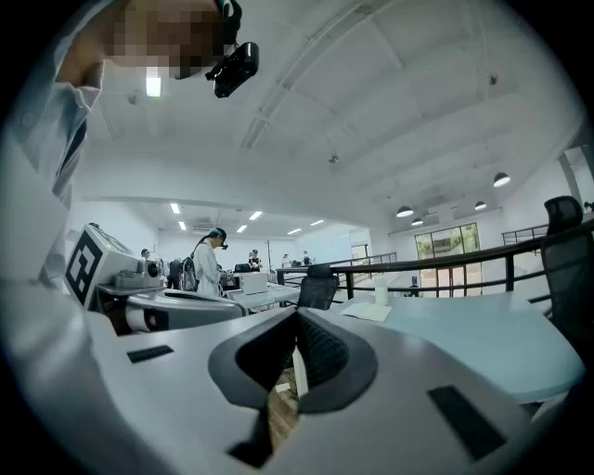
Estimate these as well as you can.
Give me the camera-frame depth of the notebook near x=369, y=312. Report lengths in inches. about 29.1 in
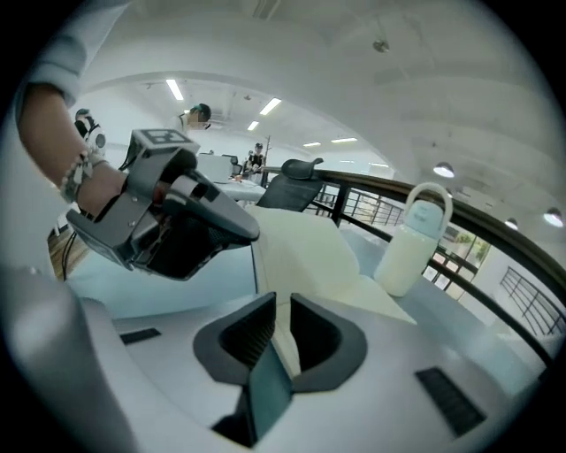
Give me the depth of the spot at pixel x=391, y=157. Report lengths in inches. about 116.3 in
